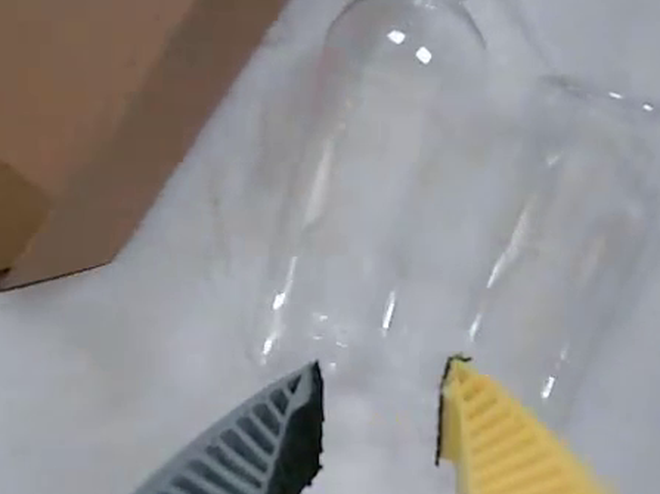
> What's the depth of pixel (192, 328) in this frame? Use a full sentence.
The depth of pixel (192, 328) is 8.2 in.
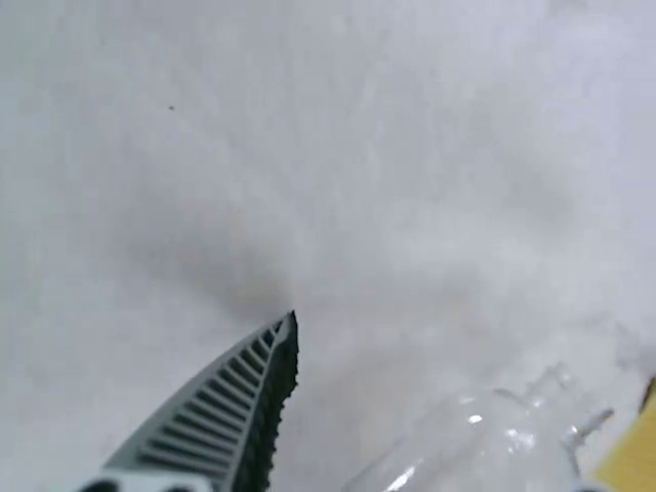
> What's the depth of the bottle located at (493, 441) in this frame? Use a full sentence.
The depth of the bottle located at (493, 441) is 5.8 in.
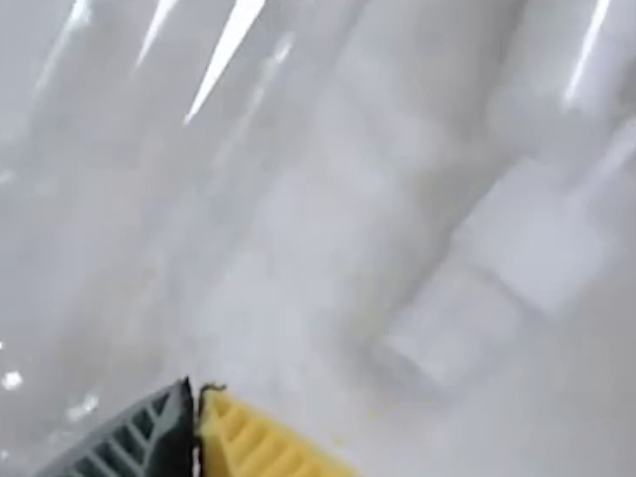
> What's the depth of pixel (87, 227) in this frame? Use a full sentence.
The depth of pixel (87, 227) is 5.6 in.
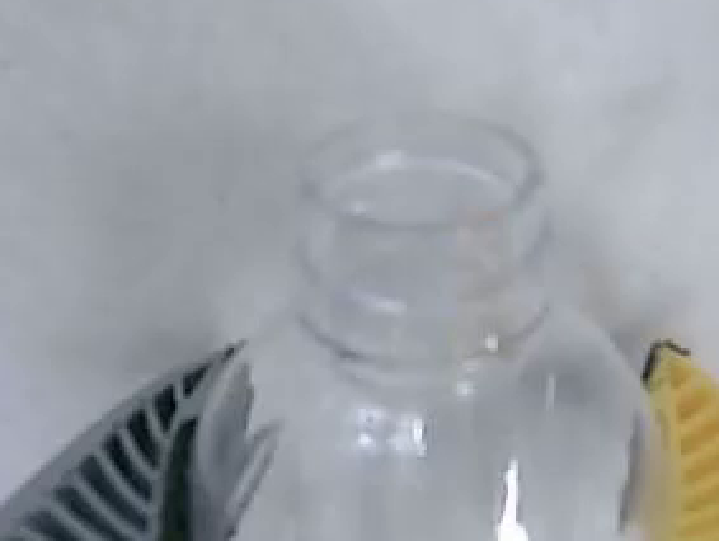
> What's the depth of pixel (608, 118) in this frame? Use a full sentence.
The depth of pixel (608, 118) is 4.7 in.
